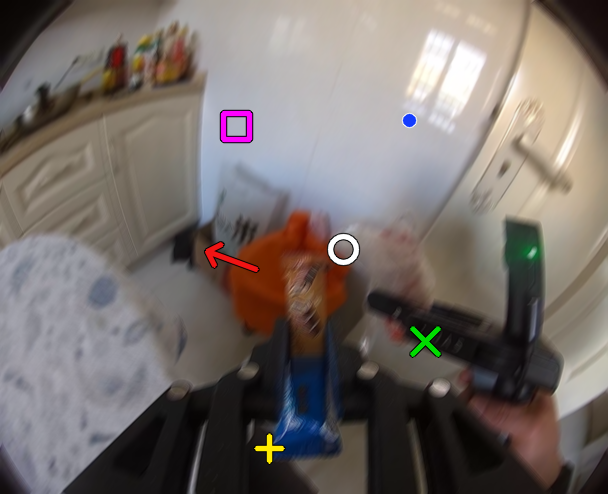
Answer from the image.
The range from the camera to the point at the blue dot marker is 437mm.
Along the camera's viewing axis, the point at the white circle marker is 157mm out.
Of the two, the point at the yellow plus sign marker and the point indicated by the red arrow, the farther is the point indicated by the red arrow.
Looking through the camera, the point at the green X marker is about 128mm away.
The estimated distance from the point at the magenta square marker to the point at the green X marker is 842mm.
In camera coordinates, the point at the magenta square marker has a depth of 702mm.
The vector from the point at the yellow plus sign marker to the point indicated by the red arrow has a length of 791mm.
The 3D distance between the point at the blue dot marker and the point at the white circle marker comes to 479mm.
